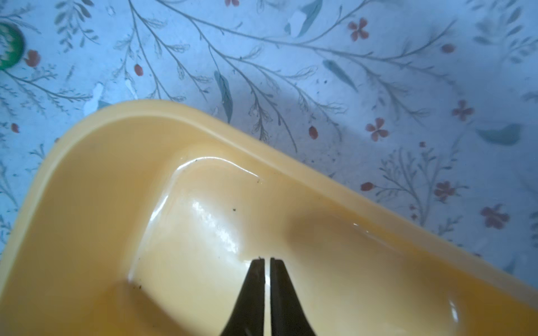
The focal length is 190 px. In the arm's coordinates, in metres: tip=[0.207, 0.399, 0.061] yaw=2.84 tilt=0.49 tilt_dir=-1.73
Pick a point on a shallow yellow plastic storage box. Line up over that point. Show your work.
Shallow yellow plastic storage box: pixel (161, 198)
Going straight down, the gripper lands at: (271, 244)
Gap right in the picture: about -0.077 m
Gap up in the picture: about 0.028 m
Picture right, in the arm's axes = (cos(yaw), sin(yaw)) = (cos(2.84), sin(2.84)) = (-0.955, 0.297)
Picture up, in the arm's axes = (-sin(yaw), cos(yaw)) = (-0.297, -0.955)
Move = gap right * picture right + gap up * picture up = -0.077 * (-0.955, 0.297) + 0.028 * (-0.297, -0.955) = (0.065, -0.050) m
Goal = tip + move = (0.207, 0.399) + (0.065, -0.050) = (0.272, 0.349) m
Length of the move = sqrt(0.065^2 + (-0.050)^2) = 0.082 m
Lined up before moving (within 0.02 m)? 0.082 >= 0.02, so no
